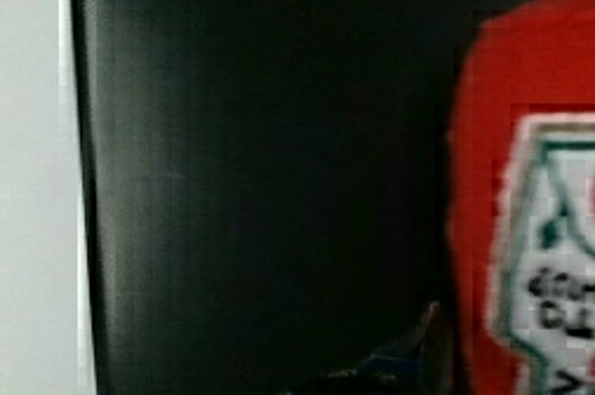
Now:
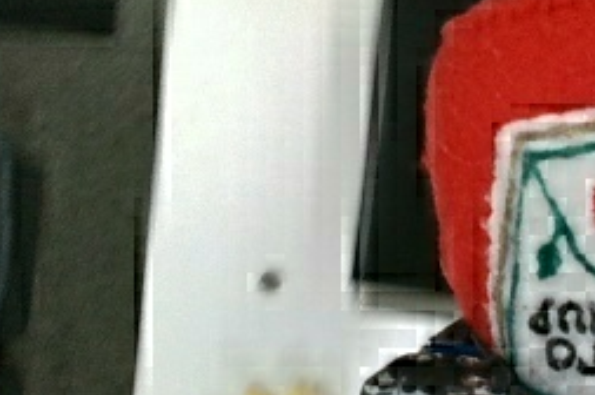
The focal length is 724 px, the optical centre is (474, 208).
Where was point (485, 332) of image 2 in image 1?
moved
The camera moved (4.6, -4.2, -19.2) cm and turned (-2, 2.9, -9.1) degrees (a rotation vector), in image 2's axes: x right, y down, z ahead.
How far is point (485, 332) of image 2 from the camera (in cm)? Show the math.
Same point in image 1: it moved, so can't triangulate
Estimated depth ≈ 13.3 cm
